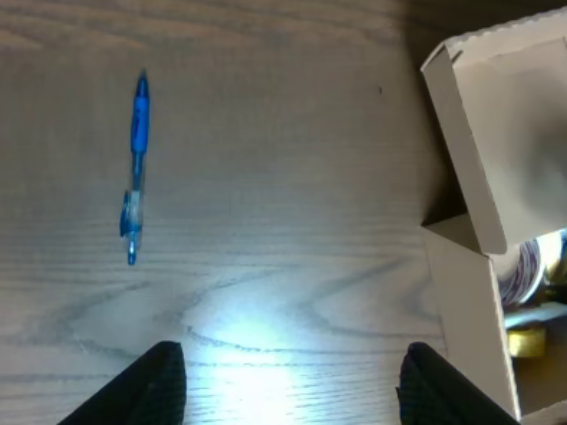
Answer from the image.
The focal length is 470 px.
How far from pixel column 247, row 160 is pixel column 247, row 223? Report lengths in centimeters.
about 5.1 centimeters
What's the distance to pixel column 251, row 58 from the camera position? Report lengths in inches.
about 14.1 inches
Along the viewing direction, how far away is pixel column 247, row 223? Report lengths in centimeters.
about 38.2 centimeters
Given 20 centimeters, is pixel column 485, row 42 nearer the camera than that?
nope
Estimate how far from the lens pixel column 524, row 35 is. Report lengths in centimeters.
about 28.1 centimeters
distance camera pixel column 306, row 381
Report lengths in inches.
about 16.4 inches
